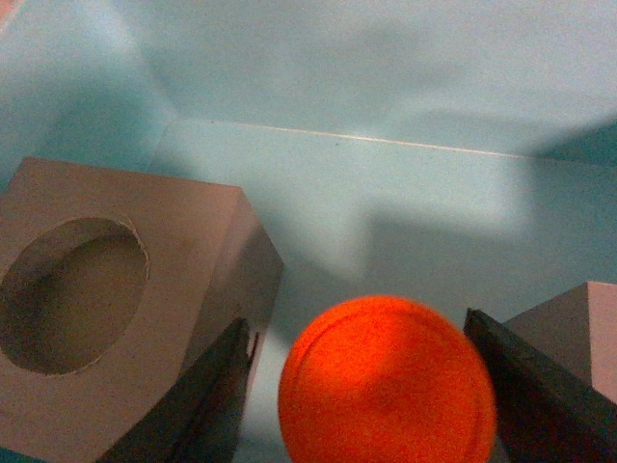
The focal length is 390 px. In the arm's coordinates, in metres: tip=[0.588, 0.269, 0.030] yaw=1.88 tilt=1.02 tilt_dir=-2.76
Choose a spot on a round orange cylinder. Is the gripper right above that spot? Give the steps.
Round orange cylinder: pixel (388, 382)
Going straight down, the gripper lands at: (339, 322)
Error right in the image ≈ 0.010 m
Error up in the image ≈ -0.017 m
Image right, in the arm's axes = (cos(yaw), sin(yaw)) = (cos(1.88), sin(1.88)) = (-0.304, 0.953)
Image up, in the arm's axes = (-sin(yaw), cos(yaw)) = (-0.953, -0.304)
Move = error right × image right + error up × image up = 0.010 × (-0.304, 0.953) + (-0.017) × (-0.953, -0.304) = (0.013, 0.015) m
Goal = tip + move = (0.588, 0.269) + (0.013, 0.015) = (0.601, 0.284) m
Distance to move = √(0.013² + 0.015²) = 0.01985 m
Lined up (within 0.02 m)? 0.01985 < 0.02, so yes
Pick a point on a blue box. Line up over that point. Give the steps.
Blue box: pixel (337, 77)
Going straight down, the gripper lands at: (339, 322)
Error right in the image ≈ 0.001 m
Error up in the image ≈ 0.145 m
Image right, in the arm's axes = (cos(yaw), sin(yaw)) = (cos(1.88), sin(1.88)) = (-0.304, 0.953)
Image up, in the arm's axes = (-sin(yaw), cos(yaw)) = (-0.953, -0.304)
Move = error right × image right + error up × image up = 0.001 × (-0.304, 0.953) + 0.145 × (-0.953, -0.304) = (-0.138, -0.043) m
Goal = tip + move = (0.588, 0.269) + (-0.138, -0.043) = (0.450, 0.226) m
Distance to move = √((-0.138)² + (-0.043)²) = 0.145 m
Lined up before the move (within 0.02 m)? 0.145 ≥ 0.02, so no
